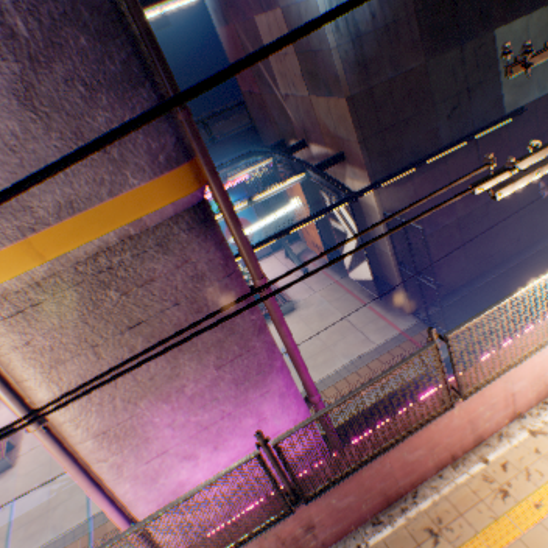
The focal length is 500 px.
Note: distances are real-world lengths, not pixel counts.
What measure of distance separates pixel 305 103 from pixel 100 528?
55.6ft

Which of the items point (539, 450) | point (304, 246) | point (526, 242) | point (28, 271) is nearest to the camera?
point (28, 271)

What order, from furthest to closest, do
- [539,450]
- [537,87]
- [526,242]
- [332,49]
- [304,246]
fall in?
[304,246]
[526,242]
[537,87]
[332,49]
[539,450]

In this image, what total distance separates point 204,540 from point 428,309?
53.1 feet

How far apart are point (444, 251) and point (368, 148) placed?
18.5 feet

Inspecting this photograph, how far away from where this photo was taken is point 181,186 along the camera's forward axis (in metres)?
6.05

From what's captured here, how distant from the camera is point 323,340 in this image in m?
21.2

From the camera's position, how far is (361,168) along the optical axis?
17.7m

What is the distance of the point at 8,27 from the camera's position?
5.06 metres

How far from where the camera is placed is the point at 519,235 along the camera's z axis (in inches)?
823

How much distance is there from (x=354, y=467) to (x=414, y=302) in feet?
48.5

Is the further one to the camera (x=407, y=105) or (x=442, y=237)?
(x=442, y=237)

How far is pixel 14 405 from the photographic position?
6.69 meters

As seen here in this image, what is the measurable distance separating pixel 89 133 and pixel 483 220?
17910 mm

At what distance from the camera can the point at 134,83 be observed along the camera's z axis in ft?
18.3

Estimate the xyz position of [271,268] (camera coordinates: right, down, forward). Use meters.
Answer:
(0.03, -0.25, 28.97)

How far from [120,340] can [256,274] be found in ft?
7.26

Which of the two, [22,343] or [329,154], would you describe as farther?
[329,154]

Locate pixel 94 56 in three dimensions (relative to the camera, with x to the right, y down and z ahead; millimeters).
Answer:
(-1761, -2162, 5352)

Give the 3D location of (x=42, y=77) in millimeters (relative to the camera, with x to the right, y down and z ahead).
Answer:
(-2222, -1911, 5270)

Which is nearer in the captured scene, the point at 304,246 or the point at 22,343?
the point at 22,343

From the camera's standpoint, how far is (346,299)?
76.0 ft

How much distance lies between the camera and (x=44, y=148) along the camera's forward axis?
5.47 metres
